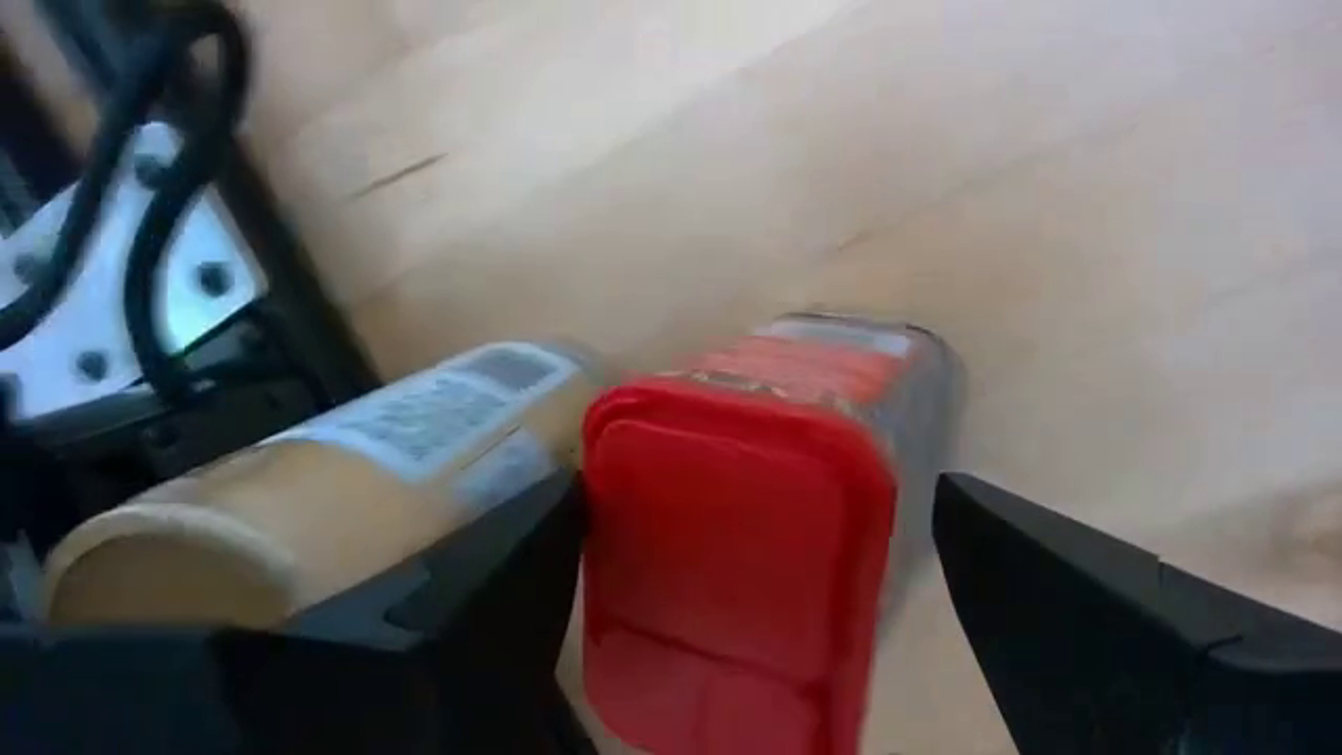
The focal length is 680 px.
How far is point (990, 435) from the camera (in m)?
0.173
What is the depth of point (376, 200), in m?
0.187
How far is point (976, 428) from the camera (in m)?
0.173
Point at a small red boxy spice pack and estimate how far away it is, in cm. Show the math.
Pixel: (758, 451)
Endpoints: (592, 534), (892, 534)
Apparent size = 892 - 592 = 300 px
Physical size ~ 4.2 cm
Depth = focal length * physical size / apparent size = 680 * 4.2 / 300 = 9.5 cm
